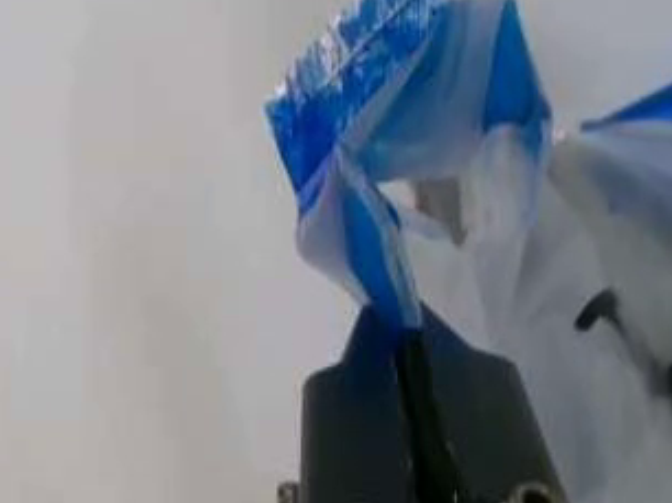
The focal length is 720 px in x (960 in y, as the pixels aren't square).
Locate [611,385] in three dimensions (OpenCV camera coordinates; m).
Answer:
(0.117, 0.043, 0.302)

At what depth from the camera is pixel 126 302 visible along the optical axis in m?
0.586

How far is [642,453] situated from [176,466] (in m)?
0.384

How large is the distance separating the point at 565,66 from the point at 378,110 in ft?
0.724

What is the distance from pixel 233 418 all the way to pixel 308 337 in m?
0.096

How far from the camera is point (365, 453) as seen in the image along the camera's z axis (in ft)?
0.341

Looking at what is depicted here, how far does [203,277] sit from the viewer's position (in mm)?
520

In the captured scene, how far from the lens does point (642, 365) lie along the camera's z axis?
0.989 feet

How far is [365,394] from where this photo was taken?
0.117 meters

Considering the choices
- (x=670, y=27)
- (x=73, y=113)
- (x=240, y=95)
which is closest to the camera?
(x=670, y=27)

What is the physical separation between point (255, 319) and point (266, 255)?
1.45 inches

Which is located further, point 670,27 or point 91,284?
point 91,284

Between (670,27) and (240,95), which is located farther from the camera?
(240,95)

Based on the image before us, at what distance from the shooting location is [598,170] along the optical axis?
30.6 cm

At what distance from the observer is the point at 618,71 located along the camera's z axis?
0.321 m

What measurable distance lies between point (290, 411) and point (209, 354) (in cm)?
8.0

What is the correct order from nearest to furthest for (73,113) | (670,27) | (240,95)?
(670,27) → (240,95) → (73,113)

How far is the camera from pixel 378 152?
0.143 m

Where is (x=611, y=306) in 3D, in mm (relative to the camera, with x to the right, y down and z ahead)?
(118, 18, 306)

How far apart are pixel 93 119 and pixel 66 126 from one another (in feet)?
0.137

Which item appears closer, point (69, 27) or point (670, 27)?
point (670, 27)

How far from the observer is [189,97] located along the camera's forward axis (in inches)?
19.78

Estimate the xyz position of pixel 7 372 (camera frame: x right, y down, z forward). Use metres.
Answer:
(-0.349, 0.096, 0.740)
